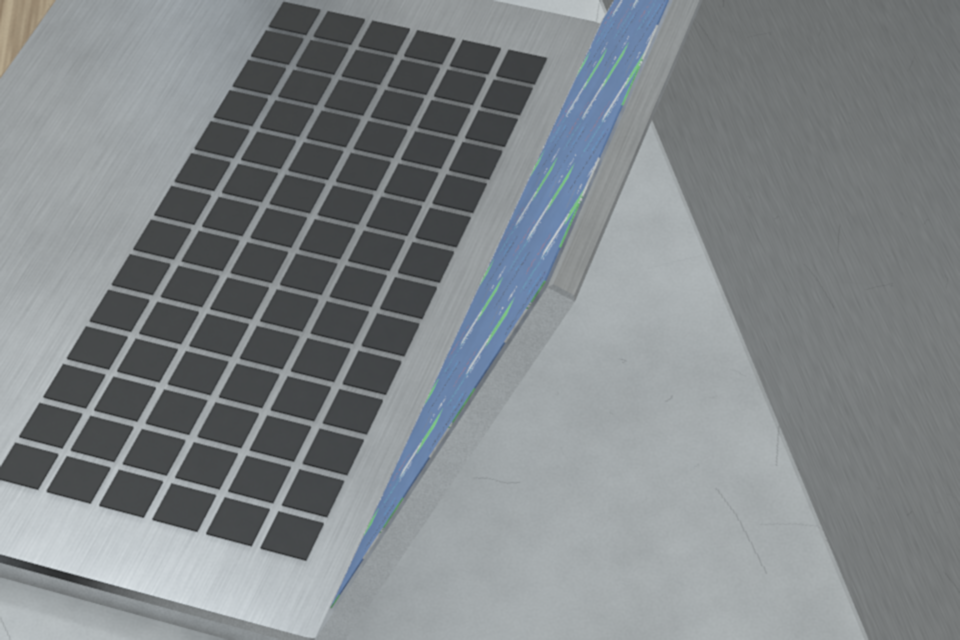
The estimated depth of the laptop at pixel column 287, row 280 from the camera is 0.889 meters.
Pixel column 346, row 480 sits 0.826 meters from the camera.
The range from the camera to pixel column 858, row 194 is 2.126 meters.
